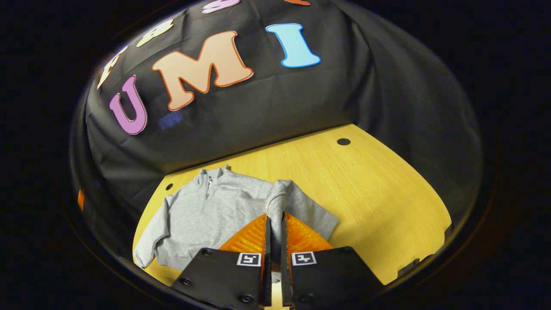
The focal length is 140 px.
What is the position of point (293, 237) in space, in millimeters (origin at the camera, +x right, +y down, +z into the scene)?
(14, 71, 93)

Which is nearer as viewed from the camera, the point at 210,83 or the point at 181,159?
the point at 210,83

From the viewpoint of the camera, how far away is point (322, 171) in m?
0.414

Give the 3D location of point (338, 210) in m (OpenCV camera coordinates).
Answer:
(0.149, 0.141, 0.286)

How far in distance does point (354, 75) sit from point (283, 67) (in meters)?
0.343

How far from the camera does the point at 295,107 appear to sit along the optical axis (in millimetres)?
526

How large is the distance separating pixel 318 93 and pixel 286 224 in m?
0.565

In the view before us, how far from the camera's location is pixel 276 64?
16.28 inches

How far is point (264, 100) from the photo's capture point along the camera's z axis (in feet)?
1.622

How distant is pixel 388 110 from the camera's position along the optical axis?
0.542 meters

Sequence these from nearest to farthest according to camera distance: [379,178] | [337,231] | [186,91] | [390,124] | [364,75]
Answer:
[337,231]
[379,178]
[186,91]
[364,75]
[390,124]

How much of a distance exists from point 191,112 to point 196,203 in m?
0.402

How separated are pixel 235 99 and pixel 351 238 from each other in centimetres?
61.0

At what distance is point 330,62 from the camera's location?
1.366 ft

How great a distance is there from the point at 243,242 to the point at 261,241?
13 mm

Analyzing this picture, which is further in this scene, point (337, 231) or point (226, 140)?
point (226, 140)

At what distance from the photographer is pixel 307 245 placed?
0.079 metres

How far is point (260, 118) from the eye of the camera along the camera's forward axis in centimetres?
53.9

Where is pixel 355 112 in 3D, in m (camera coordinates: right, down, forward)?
(0.399, -0.265, 0.575)

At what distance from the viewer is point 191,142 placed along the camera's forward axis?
21.27 inches

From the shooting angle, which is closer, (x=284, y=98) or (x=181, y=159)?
(x=284, y=98)

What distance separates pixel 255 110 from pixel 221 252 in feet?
1.759

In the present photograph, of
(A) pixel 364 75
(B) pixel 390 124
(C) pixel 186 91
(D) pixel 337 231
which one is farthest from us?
(B) pixel 390 124
